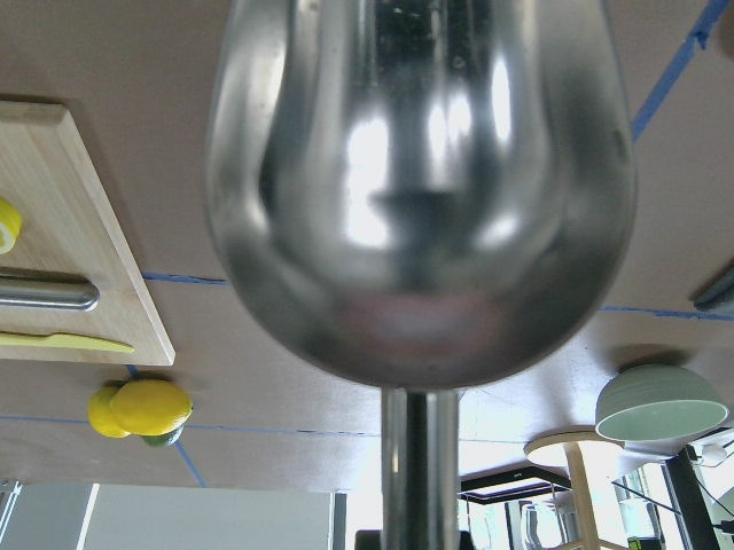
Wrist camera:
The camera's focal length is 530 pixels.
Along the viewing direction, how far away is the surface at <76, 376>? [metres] 0.634 metres.
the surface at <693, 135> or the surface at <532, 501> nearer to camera The surface at <693, 135>.
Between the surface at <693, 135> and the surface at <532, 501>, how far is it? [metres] 0.958 metres.
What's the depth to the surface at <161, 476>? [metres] 1.031 metres.
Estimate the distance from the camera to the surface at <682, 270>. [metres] 0.442 metres.
